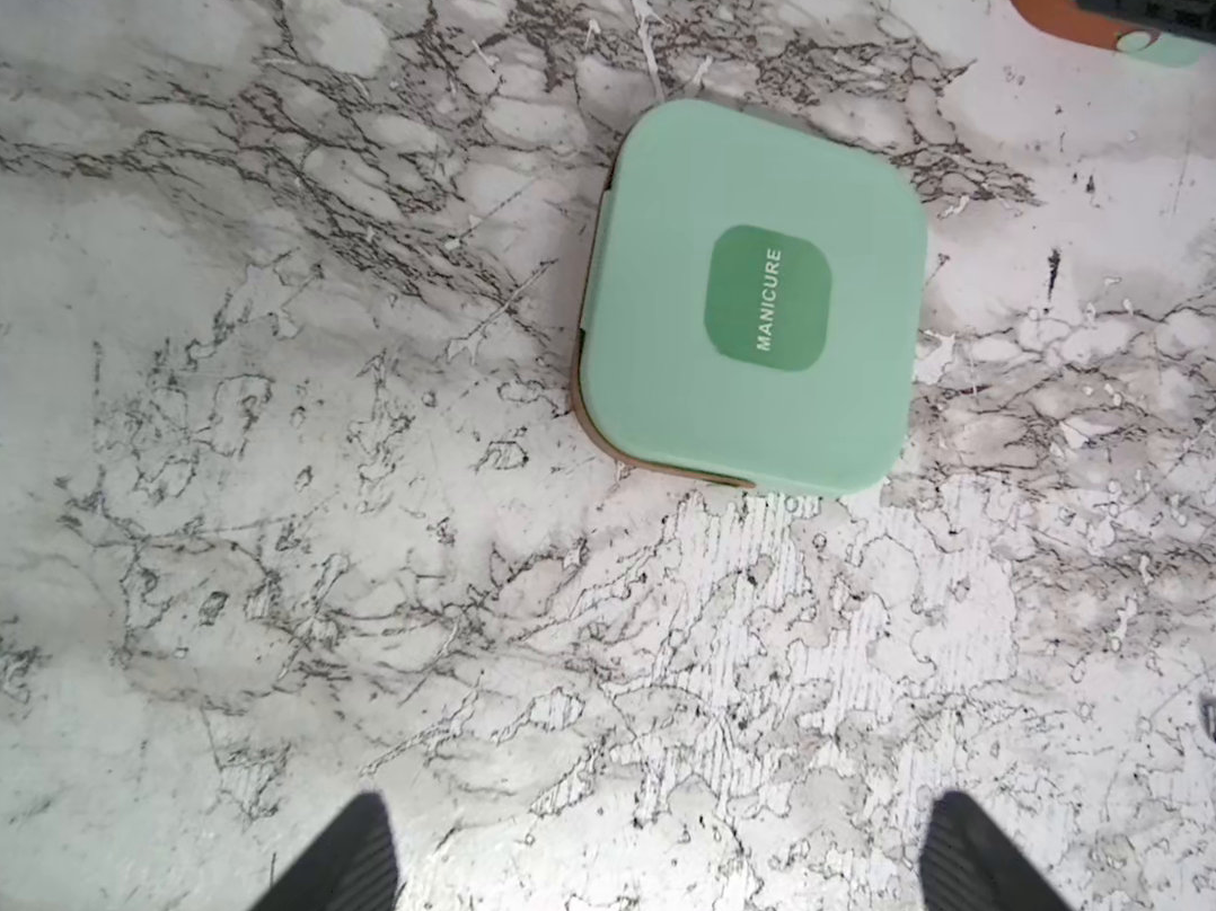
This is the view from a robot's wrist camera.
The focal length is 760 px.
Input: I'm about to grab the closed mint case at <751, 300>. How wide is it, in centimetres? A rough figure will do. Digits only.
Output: 11
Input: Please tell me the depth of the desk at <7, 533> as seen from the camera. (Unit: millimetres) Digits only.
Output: 200
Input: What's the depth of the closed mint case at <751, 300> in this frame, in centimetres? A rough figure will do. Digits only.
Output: 23
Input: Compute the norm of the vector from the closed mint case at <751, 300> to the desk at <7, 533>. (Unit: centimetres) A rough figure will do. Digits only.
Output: 21
